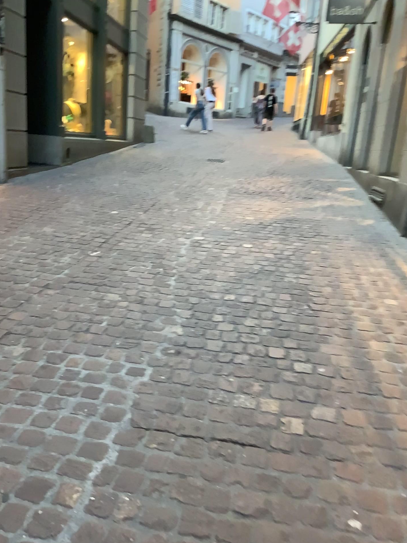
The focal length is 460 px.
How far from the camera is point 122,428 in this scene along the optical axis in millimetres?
1713

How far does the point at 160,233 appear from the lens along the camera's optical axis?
424 centimetres

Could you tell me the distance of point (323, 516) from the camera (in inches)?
54.7

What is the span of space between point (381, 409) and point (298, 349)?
539 millimetres

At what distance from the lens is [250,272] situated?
341 cm

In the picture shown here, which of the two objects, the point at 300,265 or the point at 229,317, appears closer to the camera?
the point at 229,317

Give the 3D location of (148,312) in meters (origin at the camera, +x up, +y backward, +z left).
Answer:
(-0.24, -2.67, 0.32)

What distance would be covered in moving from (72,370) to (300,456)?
1.05m

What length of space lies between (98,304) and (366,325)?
158 centimetres

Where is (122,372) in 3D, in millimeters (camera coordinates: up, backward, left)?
(-458, -2067, 367)

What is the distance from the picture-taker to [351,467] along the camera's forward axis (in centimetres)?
159

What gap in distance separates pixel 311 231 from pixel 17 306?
294cm

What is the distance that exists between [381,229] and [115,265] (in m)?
2.99

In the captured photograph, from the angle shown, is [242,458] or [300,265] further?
[300,265]

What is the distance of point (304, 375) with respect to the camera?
213 centimetres

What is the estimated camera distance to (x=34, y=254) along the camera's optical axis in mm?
3495

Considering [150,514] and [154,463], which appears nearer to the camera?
[150,514]

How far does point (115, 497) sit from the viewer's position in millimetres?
1419

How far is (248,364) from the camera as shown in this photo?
220 centimetres

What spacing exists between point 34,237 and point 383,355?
2.93 m

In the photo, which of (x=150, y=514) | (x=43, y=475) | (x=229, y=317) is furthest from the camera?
(x=229, y=317)

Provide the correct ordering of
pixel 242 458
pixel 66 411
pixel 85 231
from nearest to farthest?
pixel 242 458, pixel 66 411, pixel 85 231

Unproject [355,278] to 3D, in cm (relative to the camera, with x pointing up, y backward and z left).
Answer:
(-5, -336, -112)
